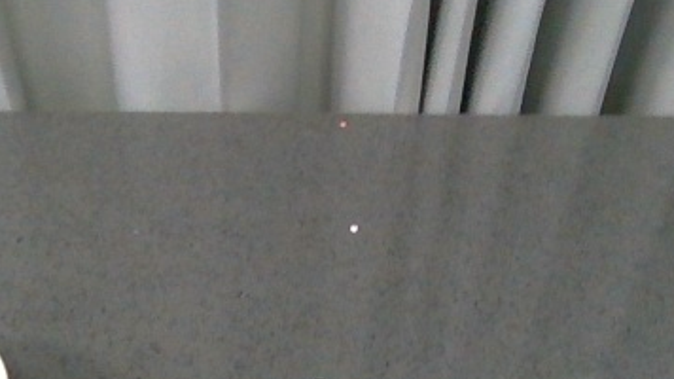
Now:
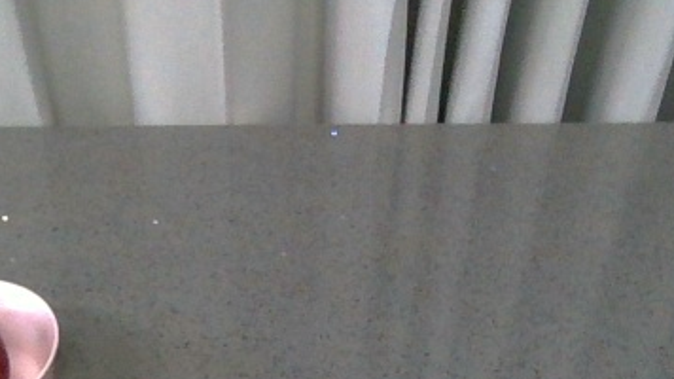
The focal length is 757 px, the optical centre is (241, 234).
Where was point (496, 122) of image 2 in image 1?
[528, 112]
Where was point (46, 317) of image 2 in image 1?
out of view
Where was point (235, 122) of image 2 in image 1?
[231, 108]
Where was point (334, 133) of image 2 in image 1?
[343, 124]
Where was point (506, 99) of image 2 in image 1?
[539, 85]
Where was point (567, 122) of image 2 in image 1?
[607, 114]
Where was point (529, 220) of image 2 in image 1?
[569, 236]
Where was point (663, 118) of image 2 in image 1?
out of view
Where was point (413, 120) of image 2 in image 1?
[433, 109]
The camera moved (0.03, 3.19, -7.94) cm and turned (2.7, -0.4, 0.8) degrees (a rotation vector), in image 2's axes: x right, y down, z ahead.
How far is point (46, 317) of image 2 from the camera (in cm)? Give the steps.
In image 1: out of view, so can't triangulate
Estimated depth ≈ 42.1 cm
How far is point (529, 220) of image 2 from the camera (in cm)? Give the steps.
In image 1: (569, 236)
Lens distortion: small
Corrected for the turn = (569, 236) rotated by (-2.7, 0.4, -0.8) degrees = (576, 267)
Disparity in x = 576 - 529 = 47 px
Pixels from centre = 576 - 241 = 335 px
Depth = (focal length · move right - pixels from centre · move ahead) / disparity = (757 · 0.03 - 335 · (-7.94)) / 47 = (22.71 - (-2659.9)) / 47 = 2682.61 / 47 = 57.1 cm
